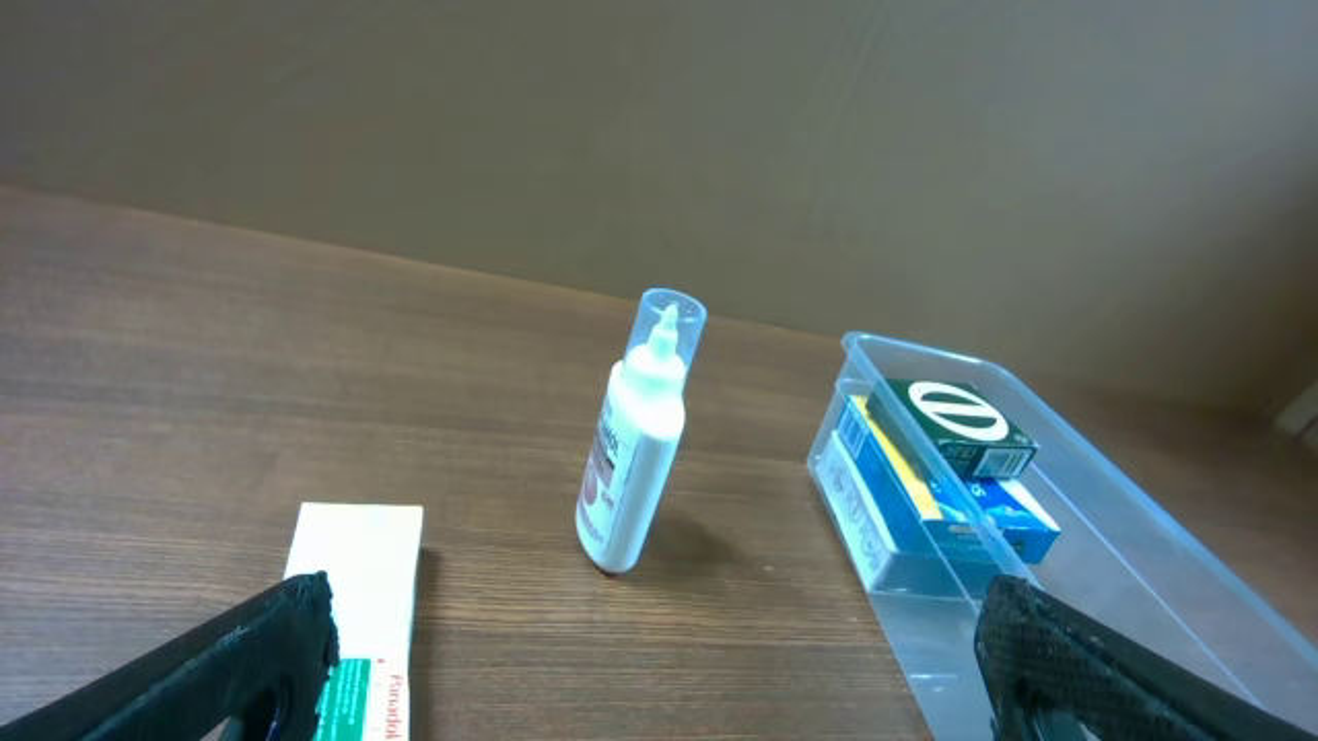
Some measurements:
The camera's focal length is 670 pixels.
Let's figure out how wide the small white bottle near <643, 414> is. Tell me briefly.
Maybe 3.7cm.
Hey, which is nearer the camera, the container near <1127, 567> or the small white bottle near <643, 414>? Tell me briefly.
The small white bottle, by the look of it.
